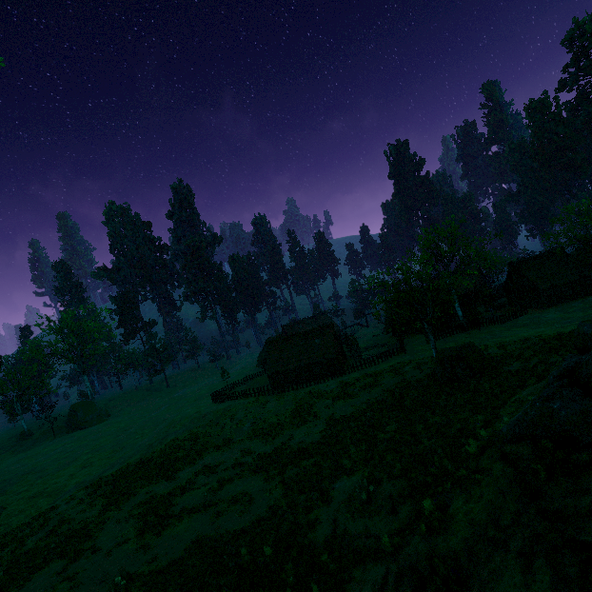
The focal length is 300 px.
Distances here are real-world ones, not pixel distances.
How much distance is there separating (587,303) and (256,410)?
47.2 metres

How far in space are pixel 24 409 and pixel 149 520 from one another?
69955mm

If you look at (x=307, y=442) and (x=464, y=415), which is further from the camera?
(x=307, y=442)

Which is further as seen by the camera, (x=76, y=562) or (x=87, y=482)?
(x=87, y=482)

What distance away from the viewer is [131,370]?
242 feet

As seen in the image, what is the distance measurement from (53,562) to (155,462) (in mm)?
12293

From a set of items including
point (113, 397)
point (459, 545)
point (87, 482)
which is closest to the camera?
point (459, 545)

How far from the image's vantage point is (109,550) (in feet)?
55.5

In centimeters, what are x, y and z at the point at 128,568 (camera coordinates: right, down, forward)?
(-794, 1295, 1462)

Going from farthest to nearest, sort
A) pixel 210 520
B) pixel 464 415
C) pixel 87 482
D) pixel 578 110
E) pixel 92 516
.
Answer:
pixel 578 110
pixel 87 482
pixel 92 516
pixel 210 520
pixel 464 415

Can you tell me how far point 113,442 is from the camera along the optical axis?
1704 inches

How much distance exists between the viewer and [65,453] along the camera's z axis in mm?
44051

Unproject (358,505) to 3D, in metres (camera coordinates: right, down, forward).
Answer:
(2.21, 7.47, 10.89)

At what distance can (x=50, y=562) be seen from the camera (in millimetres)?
17766

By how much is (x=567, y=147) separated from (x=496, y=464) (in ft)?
331

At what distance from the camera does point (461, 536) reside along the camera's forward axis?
6.34m

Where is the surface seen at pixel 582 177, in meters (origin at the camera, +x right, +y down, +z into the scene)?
(70.10, -28.92, 73.78)

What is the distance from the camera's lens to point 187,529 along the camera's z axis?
16442 millimetres

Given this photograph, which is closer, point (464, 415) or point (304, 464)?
point (464, 415)

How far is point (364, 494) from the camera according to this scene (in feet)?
35.8

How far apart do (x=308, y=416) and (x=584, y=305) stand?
1636 inches

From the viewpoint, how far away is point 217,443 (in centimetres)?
3011

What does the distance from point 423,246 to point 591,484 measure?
4528 cm
